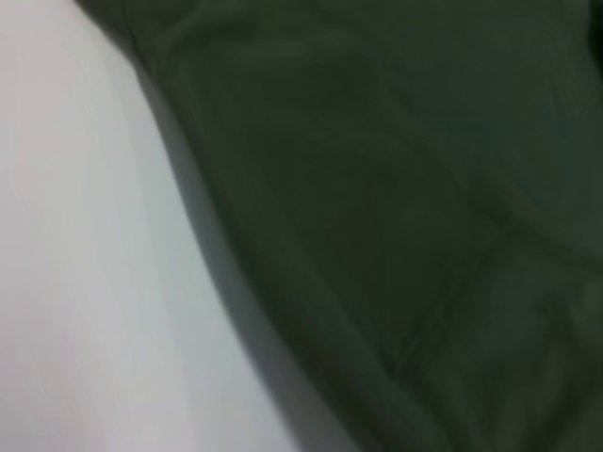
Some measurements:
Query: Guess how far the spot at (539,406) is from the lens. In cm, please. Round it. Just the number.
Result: 27
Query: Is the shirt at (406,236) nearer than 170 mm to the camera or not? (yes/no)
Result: no
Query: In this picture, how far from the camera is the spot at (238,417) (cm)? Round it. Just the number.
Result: 21
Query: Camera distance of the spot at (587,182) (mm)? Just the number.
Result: 343
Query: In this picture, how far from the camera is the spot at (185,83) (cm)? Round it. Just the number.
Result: 25
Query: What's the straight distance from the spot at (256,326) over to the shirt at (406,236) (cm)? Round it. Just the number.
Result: 9
